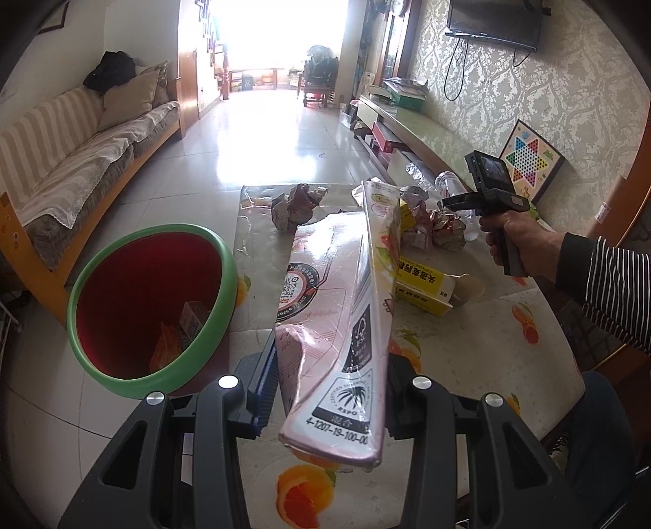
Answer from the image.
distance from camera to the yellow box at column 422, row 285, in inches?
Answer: 11.6 in
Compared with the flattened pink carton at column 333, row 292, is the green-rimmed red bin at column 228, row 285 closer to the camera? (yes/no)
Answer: No
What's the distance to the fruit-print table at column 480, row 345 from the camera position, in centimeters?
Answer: 27.2 cm
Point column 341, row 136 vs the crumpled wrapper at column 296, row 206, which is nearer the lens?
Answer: The crumpled wrapper at column 296, row 206
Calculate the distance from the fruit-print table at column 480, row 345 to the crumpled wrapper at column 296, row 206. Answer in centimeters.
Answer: 31.9 cm
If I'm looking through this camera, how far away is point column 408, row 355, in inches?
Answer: 10.1 in
